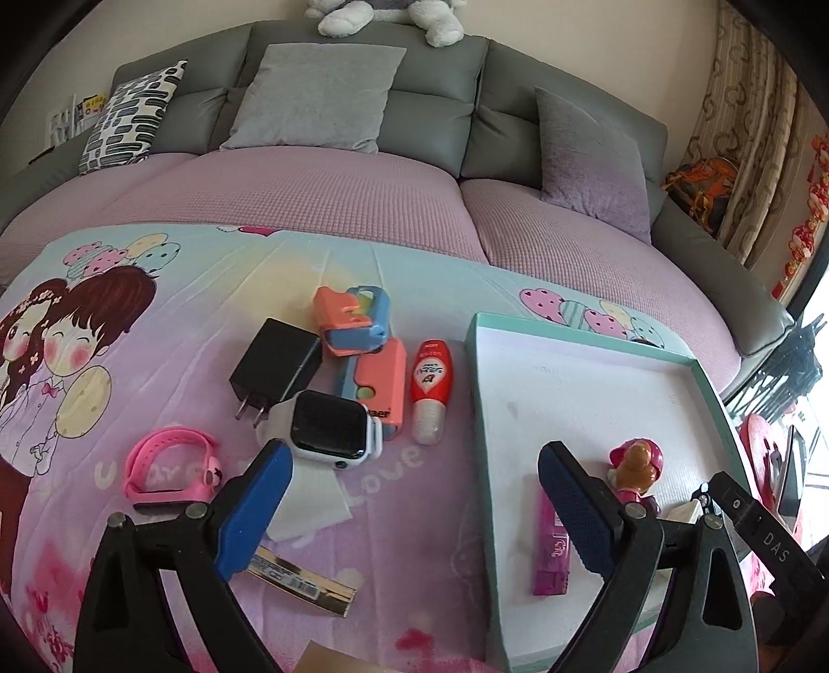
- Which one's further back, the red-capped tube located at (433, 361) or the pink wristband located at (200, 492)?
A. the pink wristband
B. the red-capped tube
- B. the red-capped tube
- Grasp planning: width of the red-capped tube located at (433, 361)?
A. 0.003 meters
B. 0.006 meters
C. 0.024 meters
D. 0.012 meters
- C. 0.024 meters
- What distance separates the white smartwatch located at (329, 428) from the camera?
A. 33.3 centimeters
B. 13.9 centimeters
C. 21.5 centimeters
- B. 13.9 centimeters
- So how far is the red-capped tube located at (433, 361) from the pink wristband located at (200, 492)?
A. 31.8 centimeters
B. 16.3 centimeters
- B. 16.3 centimeters
